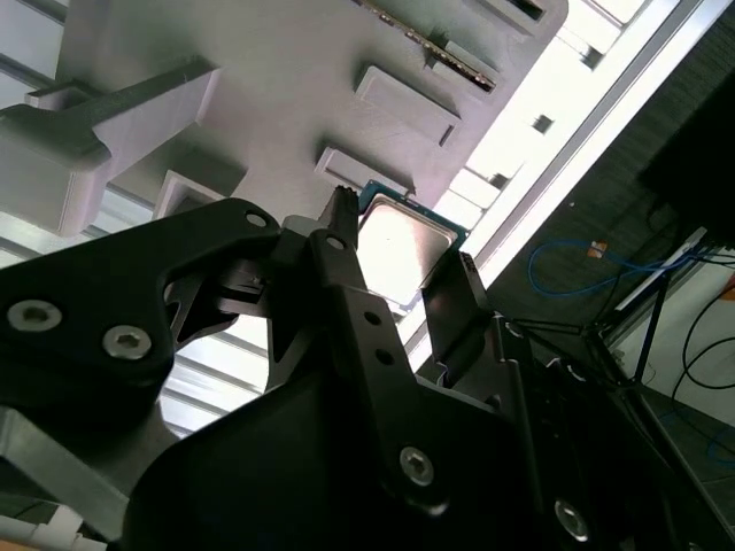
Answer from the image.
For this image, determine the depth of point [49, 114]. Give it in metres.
~0.129 metres
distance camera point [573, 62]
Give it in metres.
~0.242 metres
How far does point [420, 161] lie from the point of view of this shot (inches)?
~10.4 inches
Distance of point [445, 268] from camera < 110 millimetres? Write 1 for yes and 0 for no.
0
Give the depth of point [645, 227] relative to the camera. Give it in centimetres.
~123.4 centimetres
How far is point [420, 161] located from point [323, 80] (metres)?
~0.070 metres
